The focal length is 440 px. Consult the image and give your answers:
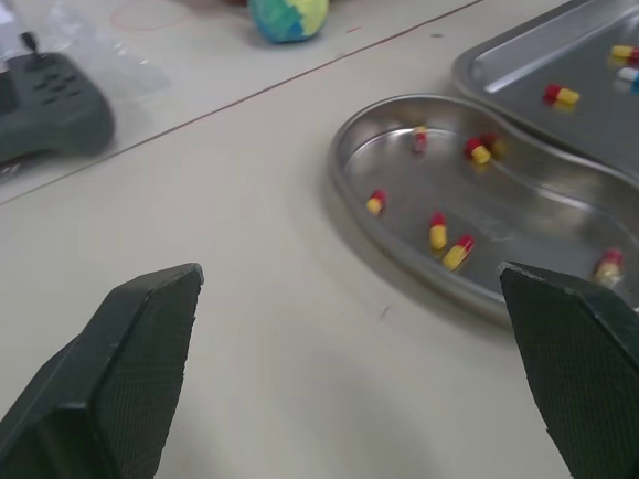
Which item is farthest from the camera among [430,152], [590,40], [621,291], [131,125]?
[590,40]

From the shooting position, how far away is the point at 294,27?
1.138ft

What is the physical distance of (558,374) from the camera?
0.078 metres

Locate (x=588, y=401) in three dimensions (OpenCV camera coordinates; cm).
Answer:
(4.4, 2.6, 7.0)

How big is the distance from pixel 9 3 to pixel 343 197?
0.303 meters

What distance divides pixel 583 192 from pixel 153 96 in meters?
0.291

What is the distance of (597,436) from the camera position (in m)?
0.068

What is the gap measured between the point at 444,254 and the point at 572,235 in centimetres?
6.5

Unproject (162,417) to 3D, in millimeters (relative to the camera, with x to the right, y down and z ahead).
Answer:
(-28, 32, 76)

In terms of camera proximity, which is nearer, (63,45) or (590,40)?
(63,45)

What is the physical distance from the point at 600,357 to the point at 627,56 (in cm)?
36.7

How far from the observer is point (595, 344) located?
6.8cm

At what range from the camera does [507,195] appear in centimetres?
23.5

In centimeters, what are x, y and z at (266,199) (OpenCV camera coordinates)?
(-2.9, -2.2, 23.6)

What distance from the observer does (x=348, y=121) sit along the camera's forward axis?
24.8cm

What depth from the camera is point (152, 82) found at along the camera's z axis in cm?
32.7

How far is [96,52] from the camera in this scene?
0.313 m

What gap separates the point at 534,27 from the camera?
32.6cm

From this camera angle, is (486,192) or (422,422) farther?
(486,192)

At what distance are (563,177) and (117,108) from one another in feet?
0.968

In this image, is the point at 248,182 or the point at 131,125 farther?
the point at 131,125

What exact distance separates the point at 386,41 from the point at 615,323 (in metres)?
0.348

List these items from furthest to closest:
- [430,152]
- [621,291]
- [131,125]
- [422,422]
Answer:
1. [131,125]
2. [430,152]
3. [621,291]
4. [422,422]
